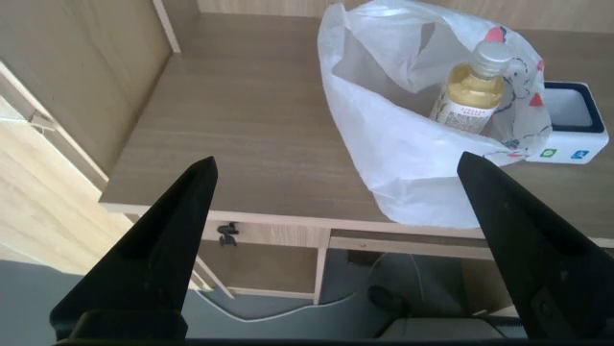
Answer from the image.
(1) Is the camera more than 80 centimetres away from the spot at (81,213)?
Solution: no
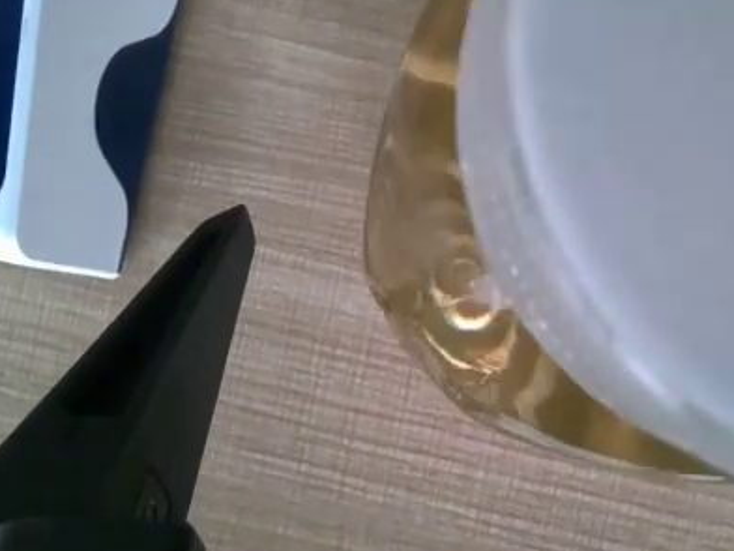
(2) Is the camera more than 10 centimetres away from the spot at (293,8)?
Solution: yes
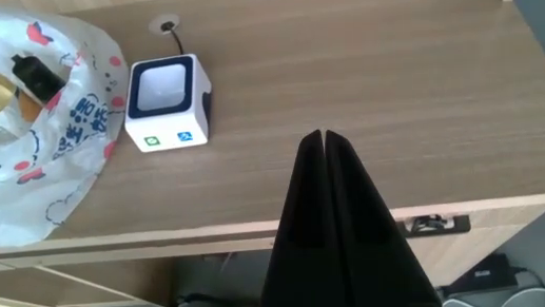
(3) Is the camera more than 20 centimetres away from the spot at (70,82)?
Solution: yes
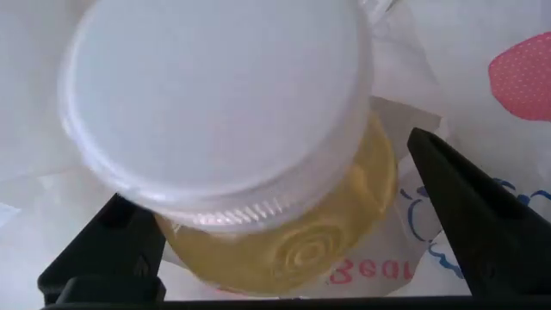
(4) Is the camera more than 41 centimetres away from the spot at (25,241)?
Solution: no
